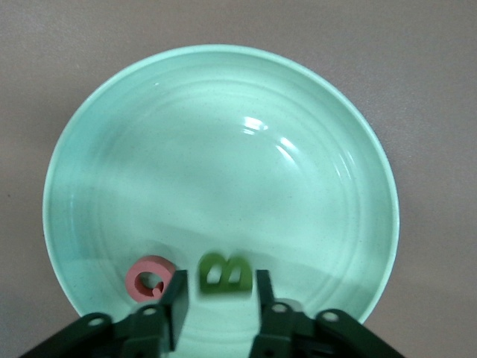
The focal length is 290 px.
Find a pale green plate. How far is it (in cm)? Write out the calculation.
Location: (222, 148)
Edge pixels: (44, 201), (397, 201)
Apparent size = 397 - 44 = 353 px
True size ≈ 19.3 cm
Depth = focal length * true size / apparent size = 290 * 19.3 / 353 = 15.9 cm
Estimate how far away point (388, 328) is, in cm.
19.0
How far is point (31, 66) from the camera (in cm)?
17.2
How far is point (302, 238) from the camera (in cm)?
17.9
